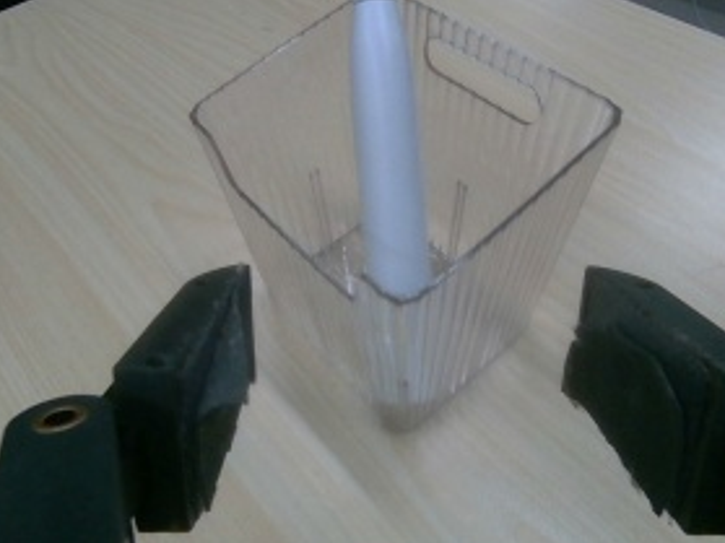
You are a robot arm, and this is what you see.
1. Is the container at (489, 198) nearer than 50 centimeters to the camera or not?
yes
2. Tell me the distance between the camera and the stick at (391, 149).
20.6 centimeters
3. What's the distance to pixel (411, 365) from the camera position?
17.5 centimeters
4. Order pixel (178, 453) and pixel (128, 1) by distance to the camera: which is closest?
pixel (178, 453)
5. Pixel (206, 302) — depth?
8.5 centimeters
6. In terms of depth, which comes first from the camera: pixel (237, 123) or pixel (32, 177)?
pixel (237, 123)
7. What's the z-distance of pixel (45, 123) from the camera?
35.7 centimeters
